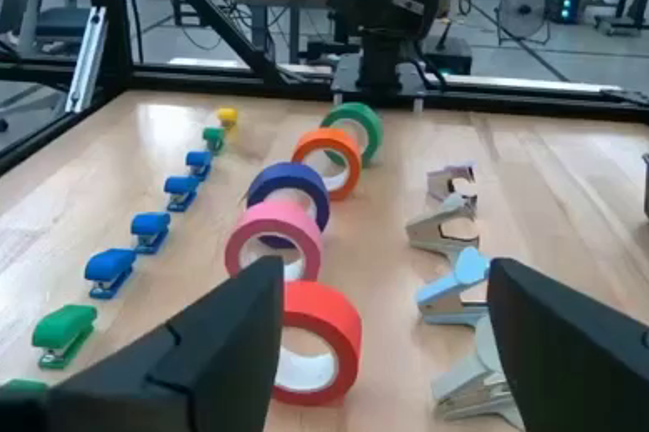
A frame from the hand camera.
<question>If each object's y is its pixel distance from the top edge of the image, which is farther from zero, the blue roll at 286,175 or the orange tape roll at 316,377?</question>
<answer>the orange tape roll</answer>
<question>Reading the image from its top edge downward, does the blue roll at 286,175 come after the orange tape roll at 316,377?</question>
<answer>no</answer>
